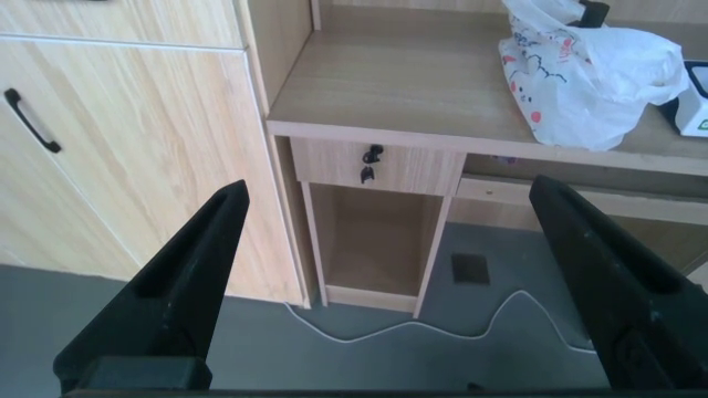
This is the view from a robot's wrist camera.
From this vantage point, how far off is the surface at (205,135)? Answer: 22 in
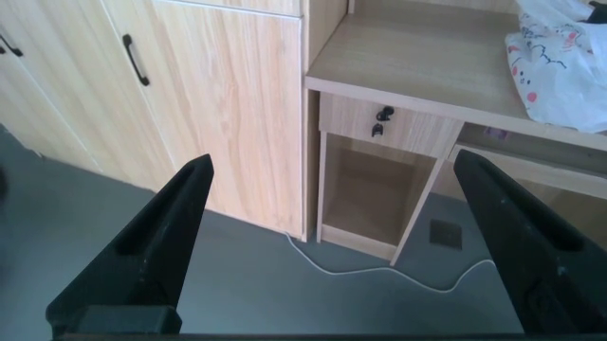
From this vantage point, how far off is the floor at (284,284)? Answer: 38 in
